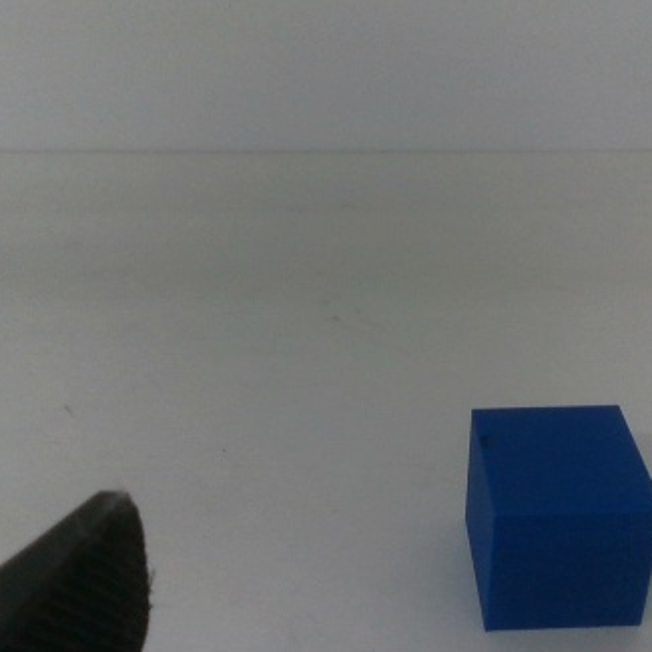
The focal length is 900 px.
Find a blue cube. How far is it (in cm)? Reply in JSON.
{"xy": [560, 516], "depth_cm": 25.6}
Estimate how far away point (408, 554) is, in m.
0.314
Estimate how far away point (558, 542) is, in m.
0.262
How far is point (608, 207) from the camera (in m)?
0.554
